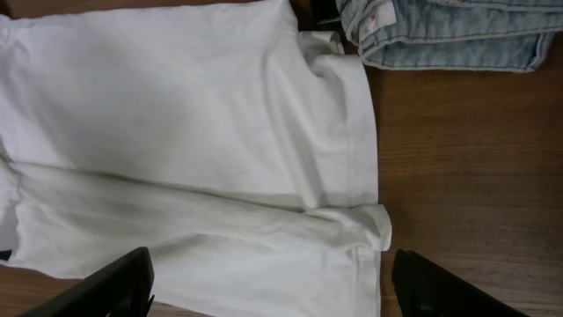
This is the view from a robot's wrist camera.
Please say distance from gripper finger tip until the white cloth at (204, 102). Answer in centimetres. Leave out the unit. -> 23.8
